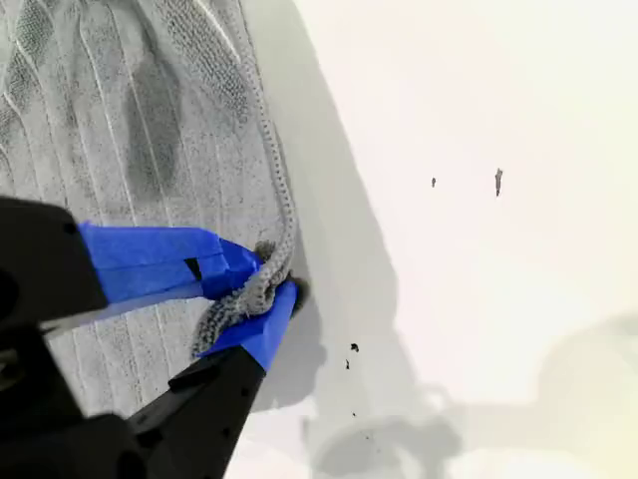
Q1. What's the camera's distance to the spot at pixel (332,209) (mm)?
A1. 181 millimetres

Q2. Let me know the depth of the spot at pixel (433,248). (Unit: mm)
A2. 167 millimetres

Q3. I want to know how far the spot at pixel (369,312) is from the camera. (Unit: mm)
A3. 185 millimetres

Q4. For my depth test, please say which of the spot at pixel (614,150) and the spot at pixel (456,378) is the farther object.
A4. The spot at pixel (456,378)

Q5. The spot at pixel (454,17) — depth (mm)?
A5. 156 millimetres

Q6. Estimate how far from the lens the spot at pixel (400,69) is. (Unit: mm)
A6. 165 millimetres

